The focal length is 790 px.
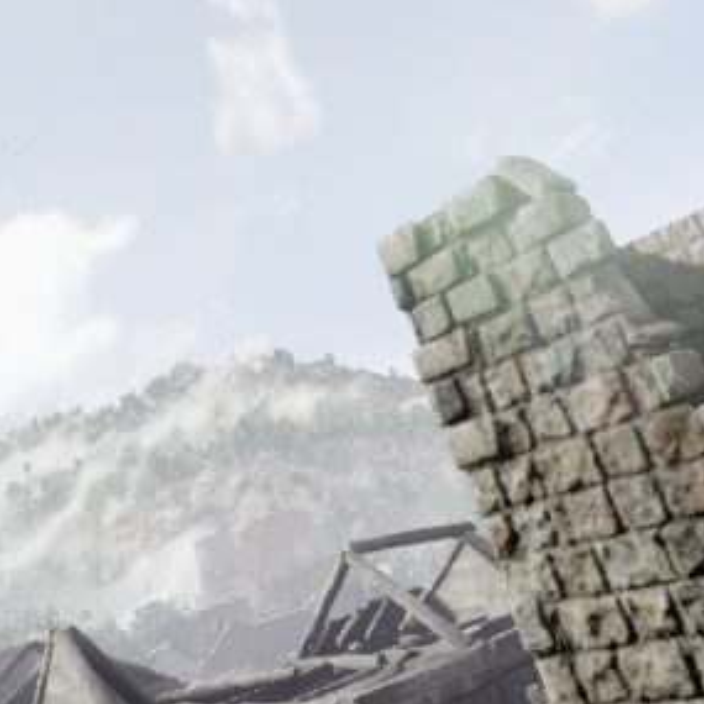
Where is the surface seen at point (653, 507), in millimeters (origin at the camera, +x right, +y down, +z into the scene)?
(2388, 1182, 6943)

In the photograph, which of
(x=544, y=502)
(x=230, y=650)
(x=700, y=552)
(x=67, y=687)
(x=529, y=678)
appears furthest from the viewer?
(x=230, y=650)

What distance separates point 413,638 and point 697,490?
2134 centimetres

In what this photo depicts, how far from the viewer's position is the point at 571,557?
292 inches

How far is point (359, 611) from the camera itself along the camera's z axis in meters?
28.4

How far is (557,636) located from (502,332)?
8.73 ft

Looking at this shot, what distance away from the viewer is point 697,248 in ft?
38.9

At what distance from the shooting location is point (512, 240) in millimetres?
7504

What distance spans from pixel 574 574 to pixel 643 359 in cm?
198

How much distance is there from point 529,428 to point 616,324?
4.11 ft

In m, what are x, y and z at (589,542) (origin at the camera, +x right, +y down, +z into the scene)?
(1.97, 1.54, 7.31)

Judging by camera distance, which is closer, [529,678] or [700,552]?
[700,552]

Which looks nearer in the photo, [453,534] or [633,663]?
[633,663]

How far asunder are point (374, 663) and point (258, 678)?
355 cm

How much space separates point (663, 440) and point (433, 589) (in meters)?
24.4

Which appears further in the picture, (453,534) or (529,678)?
(453,534)

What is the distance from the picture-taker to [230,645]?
6108 centimetres

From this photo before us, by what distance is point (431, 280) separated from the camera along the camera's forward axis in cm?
804

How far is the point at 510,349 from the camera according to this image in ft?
25.0

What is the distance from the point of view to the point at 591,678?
7.41 m

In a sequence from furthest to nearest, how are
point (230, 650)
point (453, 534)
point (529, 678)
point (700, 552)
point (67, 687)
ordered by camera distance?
1. point (230, 650)
2. point (453, 534)
3. point (529, 678)
4. point (67, 687)
5. point (700, 552)

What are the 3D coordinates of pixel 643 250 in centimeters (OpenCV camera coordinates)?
(433, -163, 1233)

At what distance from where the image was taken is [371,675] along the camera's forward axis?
74.6ft
